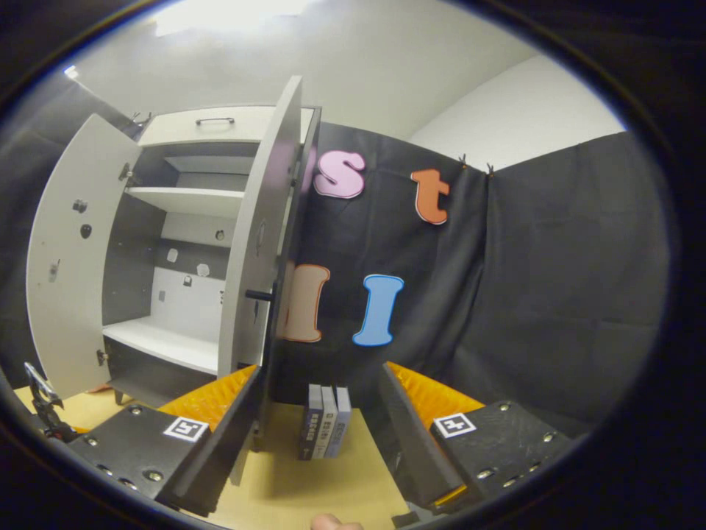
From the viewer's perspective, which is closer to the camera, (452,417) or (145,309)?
(452,417)

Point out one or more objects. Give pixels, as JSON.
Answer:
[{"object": "dark stand", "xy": [42, 405]}, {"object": "dark handle", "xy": [260, 295]}]

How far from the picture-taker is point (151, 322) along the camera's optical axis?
58.4cm

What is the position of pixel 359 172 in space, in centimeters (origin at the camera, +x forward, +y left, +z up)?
(83.1, -3.6, 39.5)

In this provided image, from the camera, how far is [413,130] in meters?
1.684

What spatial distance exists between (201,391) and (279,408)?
35.74 inches

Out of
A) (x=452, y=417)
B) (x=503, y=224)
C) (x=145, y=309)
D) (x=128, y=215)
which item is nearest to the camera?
(x=452, y=417)

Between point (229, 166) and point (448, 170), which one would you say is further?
point (448, 170)

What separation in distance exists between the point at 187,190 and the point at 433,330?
100.7 centimetres

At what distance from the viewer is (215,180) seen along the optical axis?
0.668m

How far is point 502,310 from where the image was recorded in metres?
0.784

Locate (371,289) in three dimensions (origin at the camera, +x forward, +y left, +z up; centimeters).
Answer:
(86.0, -7.0, -10.2)

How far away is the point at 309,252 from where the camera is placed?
80.2cm

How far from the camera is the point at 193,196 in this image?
470 mm

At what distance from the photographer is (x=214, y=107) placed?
42.3 centimetres

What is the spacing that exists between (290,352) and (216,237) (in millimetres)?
553

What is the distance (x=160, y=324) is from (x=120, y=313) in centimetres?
17.2

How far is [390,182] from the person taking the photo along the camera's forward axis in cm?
85.9
